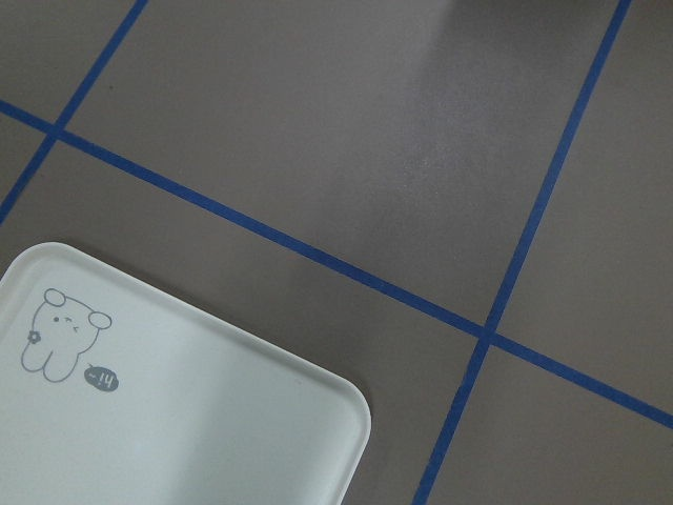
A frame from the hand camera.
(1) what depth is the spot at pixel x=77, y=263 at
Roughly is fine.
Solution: 15 inches
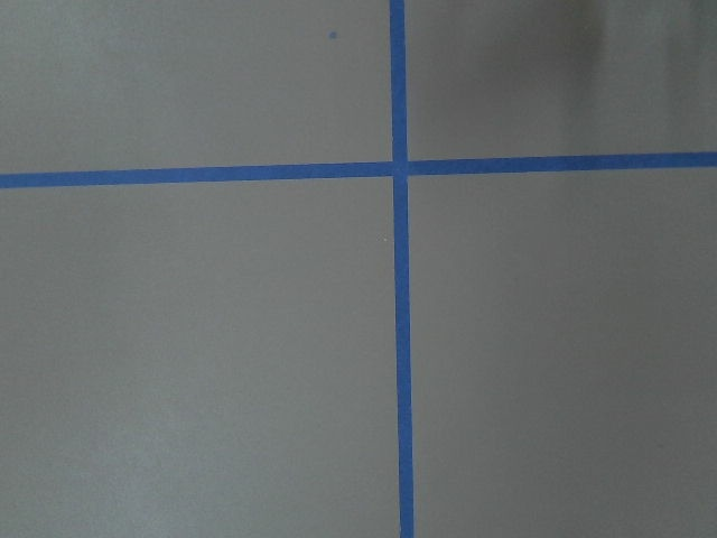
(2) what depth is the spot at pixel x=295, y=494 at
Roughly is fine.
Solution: 15 inches
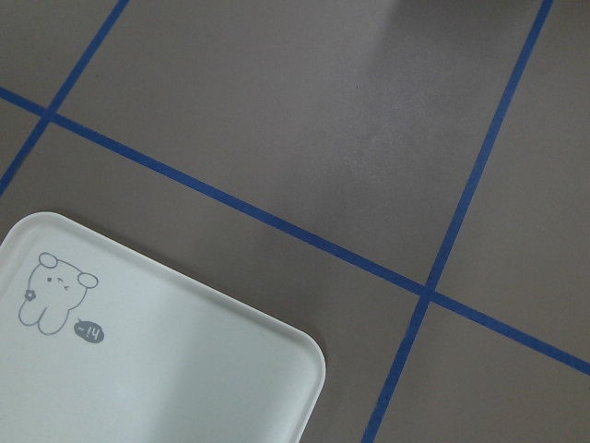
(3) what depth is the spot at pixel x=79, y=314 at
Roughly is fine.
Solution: 15 inches
